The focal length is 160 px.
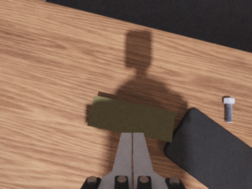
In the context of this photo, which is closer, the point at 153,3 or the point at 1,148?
the point at 1,148

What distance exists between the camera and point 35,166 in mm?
197

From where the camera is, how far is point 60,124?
20.8 cm

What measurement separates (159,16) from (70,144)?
2.188 ft

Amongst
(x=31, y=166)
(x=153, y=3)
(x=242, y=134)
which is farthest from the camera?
(x=153, y=3)

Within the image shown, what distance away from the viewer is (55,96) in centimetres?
21.5

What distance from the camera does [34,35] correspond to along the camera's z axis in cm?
22.9

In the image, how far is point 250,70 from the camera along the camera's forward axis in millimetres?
239

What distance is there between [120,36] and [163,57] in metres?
0.072

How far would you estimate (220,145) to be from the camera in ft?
0.680

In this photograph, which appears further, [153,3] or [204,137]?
[153,3]

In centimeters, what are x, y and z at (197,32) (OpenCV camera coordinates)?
(33.3, -28.9, 72.6)

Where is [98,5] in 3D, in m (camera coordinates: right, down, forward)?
(-0.126, -0.402, 0.710)

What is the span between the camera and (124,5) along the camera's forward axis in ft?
2.193

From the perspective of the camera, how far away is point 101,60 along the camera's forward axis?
0.749 feet

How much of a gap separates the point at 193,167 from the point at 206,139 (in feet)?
0.131

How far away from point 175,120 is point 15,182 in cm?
21.9
